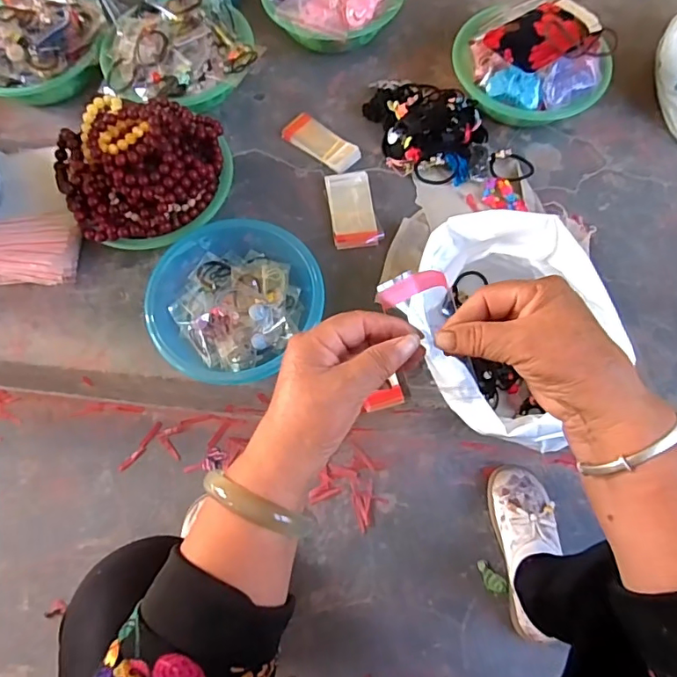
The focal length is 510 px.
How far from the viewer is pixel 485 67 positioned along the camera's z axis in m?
0.78

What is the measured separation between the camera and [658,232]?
753 millimetres

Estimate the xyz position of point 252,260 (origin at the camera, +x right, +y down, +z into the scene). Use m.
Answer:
(-0.121, -0.110, 0.714)

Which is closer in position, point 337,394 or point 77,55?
point 337,394

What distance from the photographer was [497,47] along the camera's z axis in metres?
0.72

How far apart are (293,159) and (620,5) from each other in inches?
27.51

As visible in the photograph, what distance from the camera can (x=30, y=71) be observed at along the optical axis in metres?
0.79

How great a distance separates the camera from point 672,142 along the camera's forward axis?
2.709 feet

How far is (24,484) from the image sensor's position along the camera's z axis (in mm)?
833

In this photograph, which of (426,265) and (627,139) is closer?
(426,265)

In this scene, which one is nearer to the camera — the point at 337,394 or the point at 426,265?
the point at 337,394

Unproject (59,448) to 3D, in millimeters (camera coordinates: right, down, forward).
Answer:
(-471, 186, 853)

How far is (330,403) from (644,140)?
2.664 feet

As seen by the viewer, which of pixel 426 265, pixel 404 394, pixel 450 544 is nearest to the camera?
pixel 426 265

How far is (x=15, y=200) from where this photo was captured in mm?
814

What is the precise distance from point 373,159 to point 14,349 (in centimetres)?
60.6

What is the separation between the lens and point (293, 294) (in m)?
0.71

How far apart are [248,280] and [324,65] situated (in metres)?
0.46

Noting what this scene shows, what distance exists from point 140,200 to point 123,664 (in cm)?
55.0

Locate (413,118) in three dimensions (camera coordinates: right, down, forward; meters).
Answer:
(0.116, -0.339, 0.778)

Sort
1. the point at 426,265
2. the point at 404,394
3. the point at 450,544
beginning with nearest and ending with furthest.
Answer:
the point at 426,265, the point at 404,394, the point at 450,544

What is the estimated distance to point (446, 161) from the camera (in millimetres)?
777

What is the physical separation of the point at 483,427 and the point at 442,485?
30.2cm
